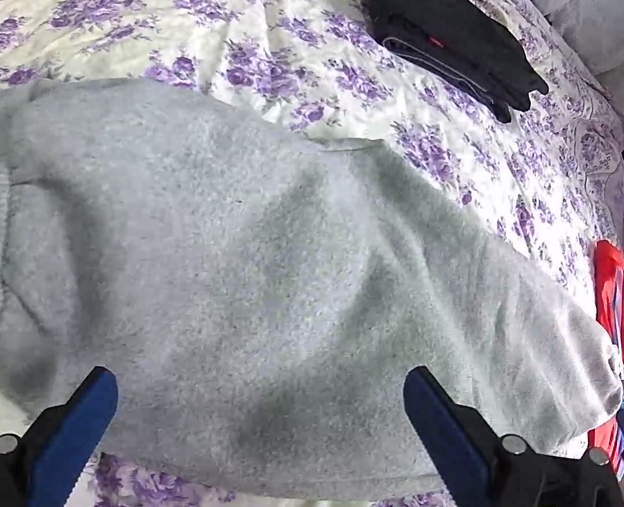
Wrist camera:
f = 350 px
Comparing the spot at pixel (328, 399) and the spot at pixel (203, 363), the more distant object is the spot at pixel (328, 399).
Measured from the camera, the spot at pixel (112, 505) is 11.1 centimetres away.
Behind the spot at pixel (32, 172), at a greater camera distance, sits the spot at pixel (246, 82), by 14.3 centimetres.
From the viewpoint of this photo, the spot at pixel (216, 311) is 13.2 centimetres away.
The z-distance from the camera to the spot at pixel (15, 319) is 8.6 centimetres.
